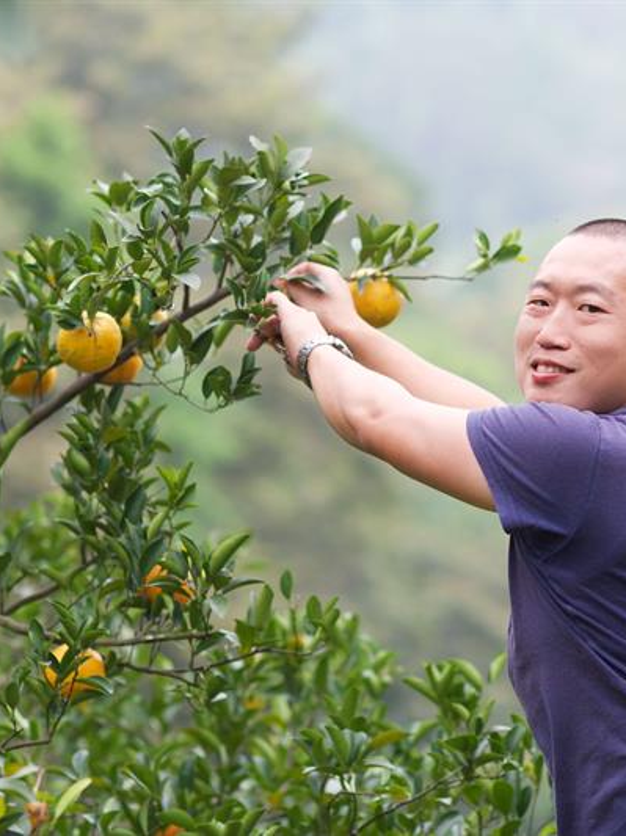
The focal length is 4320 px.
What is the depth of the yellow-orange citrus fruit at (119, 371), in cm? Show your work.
Edges: (103, 383), (141, 357)
Real span: about 5.0 cm
Span in pixels = sqrt((141 - 103)^2 + (383 - 357)^2) = 46 px
Depth = focal length * real span / span in pixels = 4320 * 5.0 / 46 = 469.6 cm
